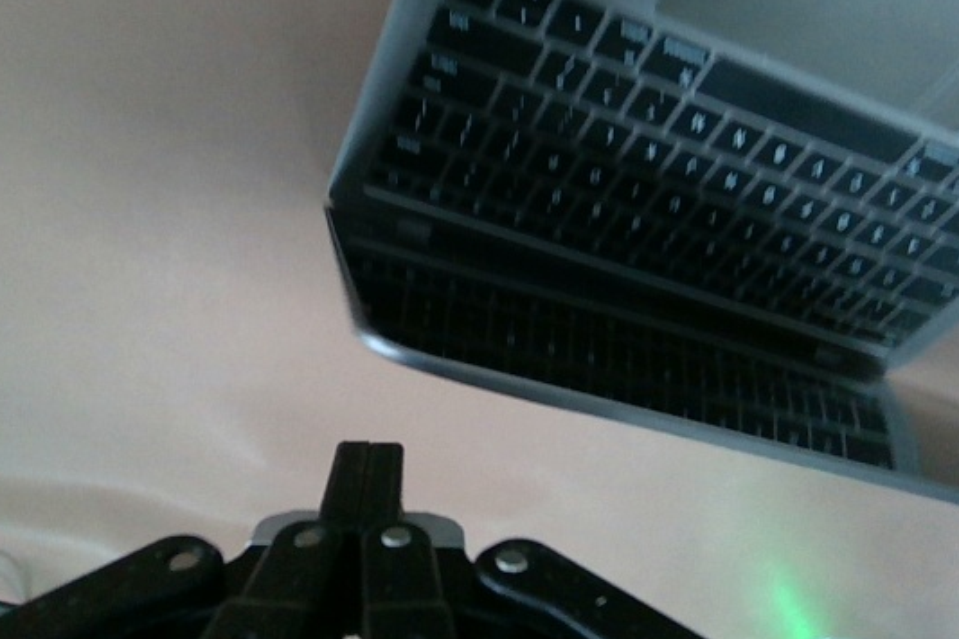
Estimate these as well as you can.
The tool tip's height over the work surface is 6.0 in.
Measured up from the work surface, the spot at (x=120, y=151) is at 0.0 in.
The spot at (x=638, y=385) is 2.2 in above the work surface.
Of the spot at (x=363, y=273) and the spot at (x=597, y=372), the spot at (x=597, y=372) is higher.
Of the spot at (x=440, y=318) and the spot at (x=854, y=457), the spot at (x=854, y=457) is higher.
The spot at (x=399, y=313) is 1.8 in above the work surface.
